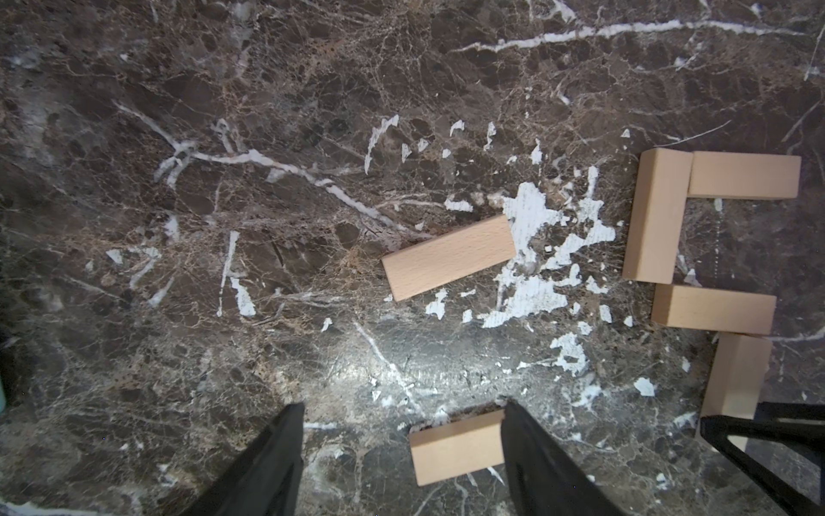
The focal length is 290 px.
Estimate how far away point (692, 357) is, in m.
0.236
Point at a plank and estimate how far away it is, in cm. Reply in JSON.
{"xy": [456, 448], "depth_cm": 20.7}
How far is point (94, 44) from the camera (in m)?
0.177
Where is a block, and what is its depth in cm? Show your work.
Position in the image: (431, 264)
Endpoints: (388, 279), (511, 234)
Size in the image = √((511 − 388)² + (279 − 234)²) = 131 px
Real size ≈ 8.9 cm
Distance from the camera = focal length × real size / size in the image = 290 × 8.9 / 131 = 19.7 cm
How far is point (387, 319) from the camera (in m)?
0.208
